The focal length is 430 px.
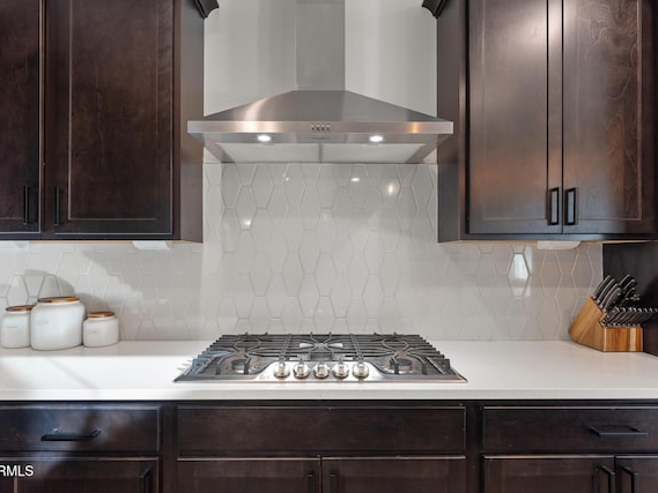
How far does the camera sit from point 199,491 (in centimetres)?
130

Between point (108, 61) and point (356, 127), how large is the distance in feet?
3.21

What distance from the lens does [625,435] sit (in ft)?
4.34

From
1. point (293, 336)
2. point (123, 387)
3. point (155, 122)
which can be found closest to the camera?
point (123, 387)

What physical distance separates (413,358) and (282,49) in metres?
1.50

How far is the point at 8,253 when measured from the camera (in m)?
1.94

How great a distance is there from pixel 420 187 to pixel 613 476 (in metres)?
1.27

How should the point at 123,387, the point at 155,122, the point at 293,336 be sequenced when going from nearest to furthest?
the point at 123,387, the point at 155,122, the point at 293,336

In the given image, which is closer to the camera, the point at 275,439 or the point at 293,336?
the point at 275,439

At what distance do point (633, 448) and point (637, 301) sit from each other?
683 millimetres

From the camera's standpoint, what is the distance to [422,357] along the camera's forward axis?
158cm

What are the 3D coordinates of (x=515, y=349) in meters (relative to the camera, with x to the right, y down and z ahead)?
(0.80, 0.44, 1.84)

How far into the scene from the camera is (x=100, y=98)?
1.59 meters

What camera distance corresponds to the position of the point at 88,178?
159cm

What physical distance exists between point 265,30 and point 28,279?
5.23 feet

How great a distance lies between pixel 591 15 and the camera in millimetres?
1642

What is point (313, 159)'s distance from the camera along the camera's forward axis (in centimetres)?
192

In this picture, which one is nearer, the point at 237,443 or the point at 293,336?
the point at 237,443

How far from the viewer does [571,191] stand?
1.63 m

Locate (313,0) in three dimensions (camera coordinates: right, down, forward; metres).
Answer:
(-0.06, -1.01, 1.75)

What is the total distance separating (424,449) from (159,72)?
161 cm

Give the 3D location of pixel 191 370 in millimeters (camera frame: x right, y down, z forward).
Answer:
(-467, 420, 1442)

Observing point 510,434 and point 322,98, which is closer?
point 510,434
